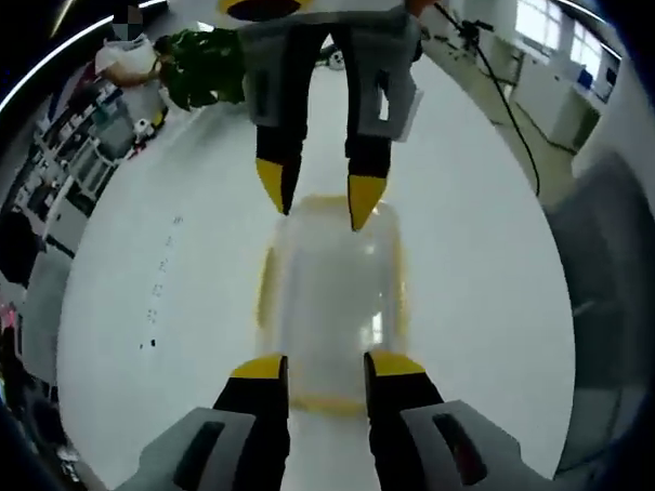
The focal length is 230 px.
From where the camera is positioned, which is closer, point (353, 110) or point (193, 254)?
point (353, 110)

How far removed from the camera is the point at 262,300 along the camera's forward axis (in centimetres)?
25.2

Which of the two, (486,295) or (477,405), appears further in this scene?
(486,295)

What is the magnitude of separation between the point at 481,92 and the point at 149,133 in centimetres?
245.2

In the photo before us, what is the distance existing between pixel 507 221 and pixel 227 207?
0.410 metres

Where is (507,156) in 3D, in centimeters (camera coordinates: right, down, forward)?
(32.4, -16.3, 29.7)

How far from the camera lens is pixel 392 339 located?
210 millimetres

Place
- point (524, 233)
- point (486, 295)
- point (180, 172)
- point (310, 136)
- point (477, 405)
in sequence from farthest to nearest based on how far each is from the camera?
1. point (180, 172)
2. point (310, 136)
3. point (524, 233)
4. point (486, 295)
5. point (477, 405)

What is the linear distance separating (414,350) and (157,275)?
0.377 metres

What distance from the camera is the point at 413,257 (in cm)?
24.7

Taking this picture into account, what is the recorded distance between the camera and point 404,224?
268mm

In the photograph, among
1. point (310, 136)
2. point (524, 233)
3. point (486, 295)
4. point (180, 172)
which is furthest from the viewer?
point (180, 172)

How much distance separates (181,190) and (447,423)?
490mm

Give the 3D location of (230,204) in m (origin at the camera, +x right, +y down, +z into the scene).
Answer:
(-0.150, -0.063, 0.330)

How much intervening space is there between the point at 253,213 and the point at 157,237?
0.206 metres

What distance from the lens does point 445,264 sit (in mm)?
236

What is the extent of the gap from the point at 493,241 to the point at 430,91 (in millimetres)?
411

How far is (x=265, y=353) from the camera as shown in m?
0.223

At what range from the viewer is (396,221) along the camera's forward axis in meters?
0.272

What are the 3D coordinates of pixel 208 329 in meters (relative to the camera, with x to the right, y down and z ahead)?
(-0.147, 0.103, 0.243)

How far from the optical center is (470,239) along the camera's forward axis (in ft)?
0.800

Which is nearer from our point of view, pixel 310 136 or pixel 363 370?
pixel 363 370

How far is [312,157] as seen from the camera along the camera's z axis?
0.348 meters
